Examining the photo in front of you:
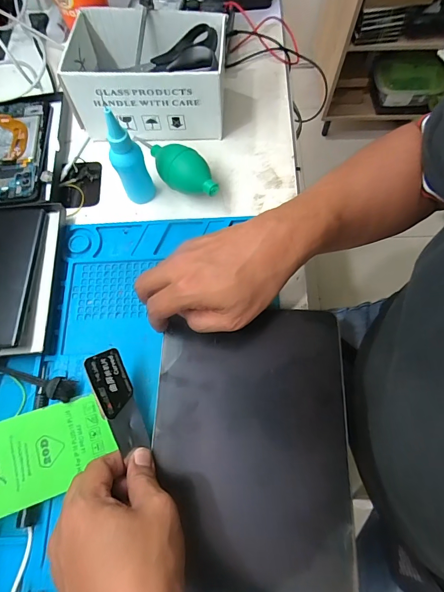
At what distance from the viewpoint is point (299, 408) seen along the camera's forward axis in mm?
337

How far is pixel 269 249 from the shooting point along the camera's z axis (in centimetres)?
28.6

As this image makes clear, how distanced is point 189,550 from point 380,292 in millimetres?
1000

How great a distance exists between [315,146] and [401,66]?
36.5 cm

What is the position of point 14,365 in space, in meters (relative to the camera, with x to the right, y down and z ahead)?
(-0.208, 0.068, 0.360)

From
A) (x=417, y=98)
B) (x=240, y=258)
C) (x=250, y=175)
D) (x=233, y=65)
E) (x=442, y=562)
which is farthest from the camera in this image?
(x=417, y=98)

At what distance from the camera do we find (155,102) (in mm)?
398

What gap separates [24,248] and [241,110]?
1.063ft

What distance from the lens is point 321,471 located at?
317mm

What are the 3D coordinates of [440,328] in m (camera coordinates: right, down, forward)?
(0.162, 0.023, 0.262)

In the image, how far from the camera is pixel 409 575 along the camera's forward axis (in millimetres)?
429

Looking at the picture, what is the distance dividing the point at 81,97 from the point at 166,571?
1.490 ft

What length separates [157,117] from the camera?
418 mm

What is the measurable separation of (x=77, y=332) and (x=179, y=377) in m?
0.120

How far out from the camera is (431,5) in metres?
0.918

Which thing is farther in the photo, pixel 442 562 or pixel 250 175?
pixel 250 175

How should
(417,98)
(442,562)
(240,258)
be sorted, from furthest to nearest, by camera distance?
(417,98) > (442,562) > (240,258)

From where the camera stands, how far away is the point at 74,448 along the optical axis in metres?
0.328

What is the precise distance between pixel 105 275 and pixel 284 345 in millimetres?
210

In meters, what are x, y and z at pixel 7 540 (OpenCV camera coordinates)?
(-0.183, 0.208, 0.314)

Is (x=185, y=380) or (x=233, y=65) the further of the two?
(x=233, y=65)

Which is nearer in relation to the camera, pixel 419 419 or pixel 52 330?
pixel 419 419

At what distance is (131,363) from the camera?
36.2 cm
